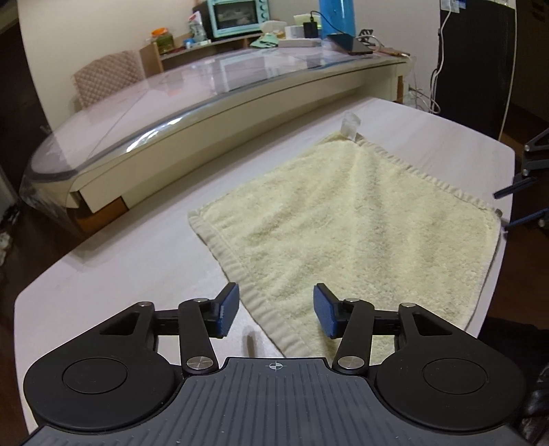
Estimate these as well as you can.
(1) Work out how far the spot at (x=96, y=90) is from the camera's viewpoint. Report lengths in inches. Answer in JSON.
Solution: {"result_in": 42.3}
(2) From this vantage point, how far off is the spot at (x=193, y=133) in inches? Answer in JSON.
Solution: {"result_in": 12.7}
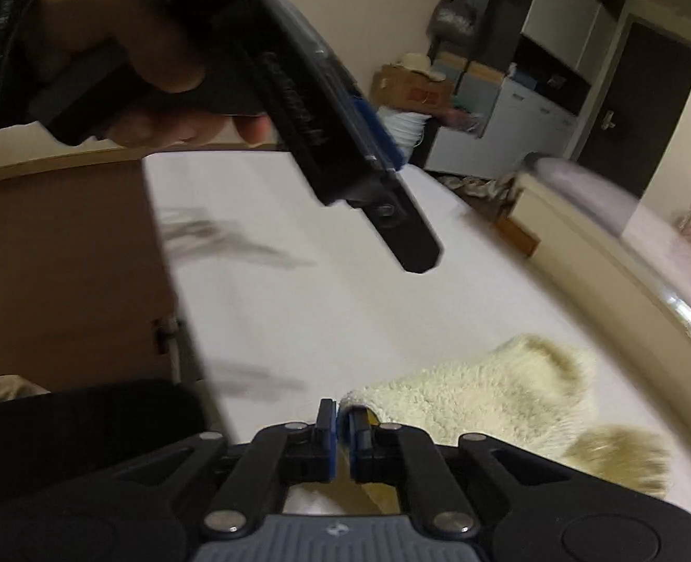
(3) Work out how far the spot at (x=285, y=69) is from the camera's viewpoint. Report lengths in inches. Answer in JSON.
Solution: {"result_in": 4.3}
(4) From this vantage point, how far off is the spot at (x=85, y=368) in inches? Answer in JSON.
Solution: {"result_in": 32.3}
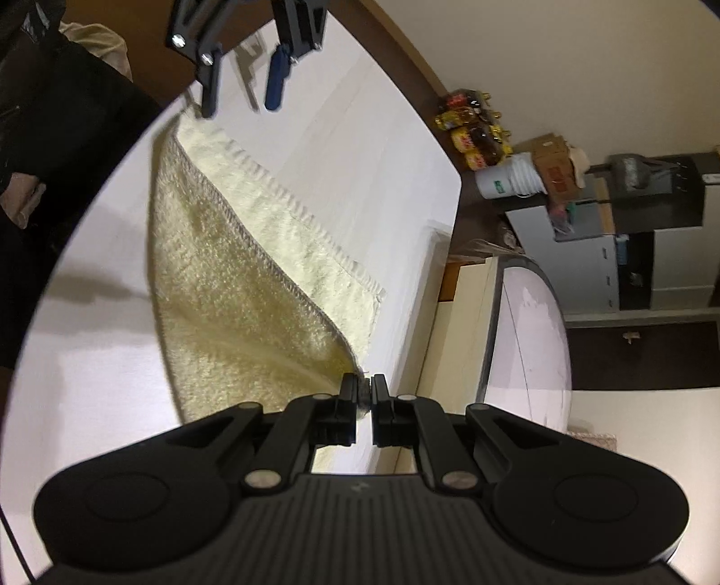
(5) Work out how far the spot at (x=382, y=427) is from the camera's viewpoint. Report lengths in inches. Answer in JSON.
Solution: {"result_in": 4.0}
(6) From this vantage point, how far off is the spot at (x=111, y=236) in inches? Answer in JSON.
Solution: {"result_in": 6.6}
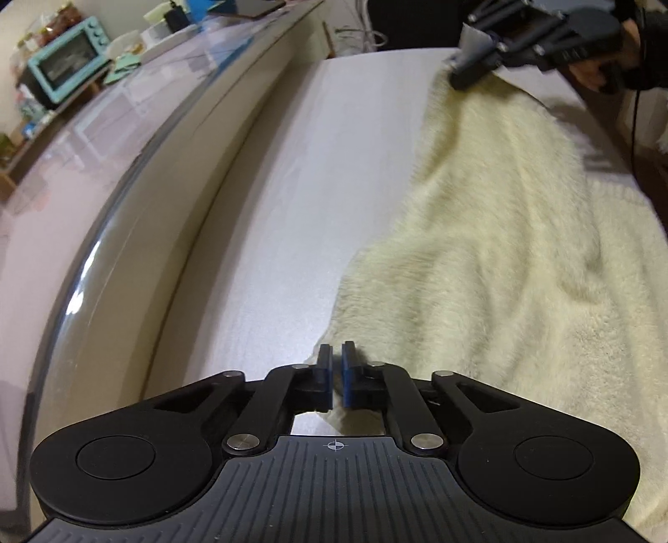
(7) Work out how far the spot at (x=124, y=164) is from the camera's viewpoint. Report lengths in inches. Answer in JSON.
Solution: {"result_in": 6.5}
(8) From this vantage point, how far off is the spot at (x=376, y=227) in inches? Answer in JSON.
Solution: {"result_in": 7.8}
